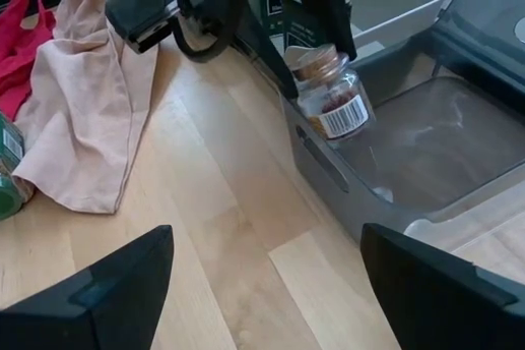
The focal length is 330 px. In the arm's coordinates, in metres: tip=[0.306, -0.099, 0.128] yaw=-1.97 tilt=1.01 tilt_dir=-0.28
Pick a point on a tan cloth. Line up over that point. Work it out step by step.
Tan cloth: at (84, 112)
Spot straight below the gripper: (288, 332)
Error right in the picture ≈ -0.193 m
Error up in the picture ≈ 0.215 m
Picture right, in the arm's axes = (cos(yaw), sin(yaw)) = (cos(-1.97), sin(-1.97)) = (-0.389, -0.921)
Picture up, in the arm's axes = (-sin(yaw), cos(yaw)) = (0.921, -0.389)
Move = error right × picture right + error up × picture up = -0.193 × (-0.389, -0.921) + 0.215 × (0.921, -0.389) = (0.273, 0.094) m
New position = tip + move = (0.306, -0.099) + (0.273, 0.094) = (0.579, -0.005) m
Distance to move = √(0.273² + 0.094²) = 0.289 m
Lined up already (within 0.02 m)? 0.289 ≥ 0.02, so no
